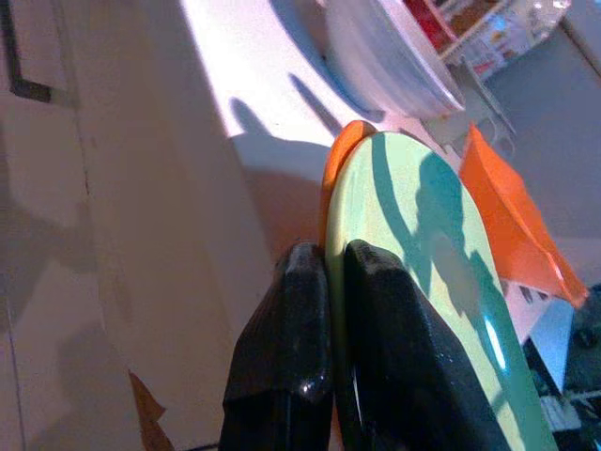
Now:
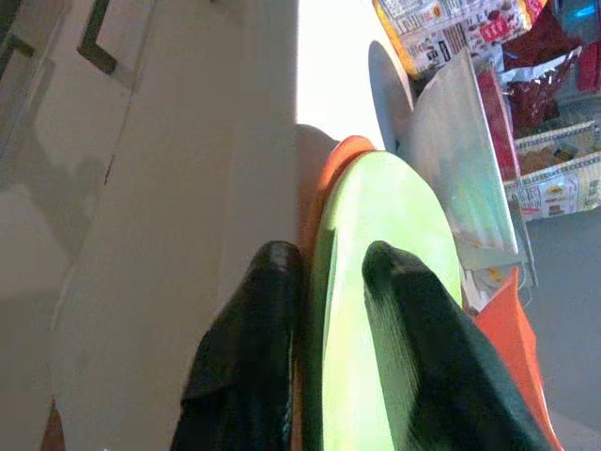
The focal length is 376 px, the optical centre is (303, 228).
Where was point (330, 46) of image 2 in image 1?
out of view
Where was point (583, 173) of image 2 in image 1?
[518, 6]
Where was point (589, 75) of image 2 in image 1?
out of view
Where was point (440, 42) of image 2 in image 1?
out of view
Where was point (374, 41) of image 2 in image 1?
out of view
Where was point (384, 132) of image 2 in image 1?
[302, 48]
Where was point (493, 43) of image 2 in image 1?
out of view
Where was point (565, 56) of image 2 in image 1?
out of view
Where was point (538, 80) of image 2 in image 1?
out of view
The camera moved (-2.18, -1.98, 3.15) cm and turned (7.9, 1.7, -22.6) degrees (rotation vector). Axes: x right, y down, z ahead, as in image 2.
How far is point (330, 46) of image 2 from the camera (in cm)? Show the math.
Same point in image 1: out of view, so can't triangulate
Depth by eye ~ 20.2 cm
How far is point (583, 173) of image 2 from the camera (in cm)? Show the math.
Same point in image 1: (518, 6)
Lens distortion: too large to triangulate
Depth by eye ~ 44.8 cm
